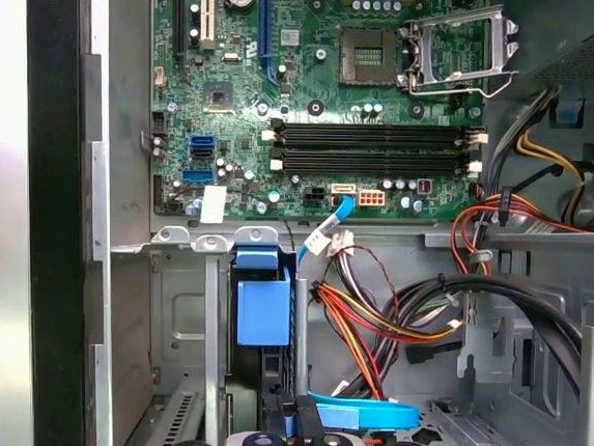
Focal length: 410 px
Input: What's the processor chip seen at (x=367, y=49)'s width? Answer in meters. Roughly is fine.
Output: about 0.04 m
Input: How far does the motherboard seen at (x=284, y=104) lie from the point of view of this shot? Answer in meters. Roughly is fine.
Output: about 0.30 m
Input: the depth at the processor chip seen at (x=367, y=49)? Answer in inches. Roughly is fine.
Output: about 12 in
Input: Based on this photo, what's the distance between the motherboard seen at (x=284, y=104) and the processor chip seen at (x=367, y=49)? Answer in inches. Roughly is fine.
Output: about 3 in
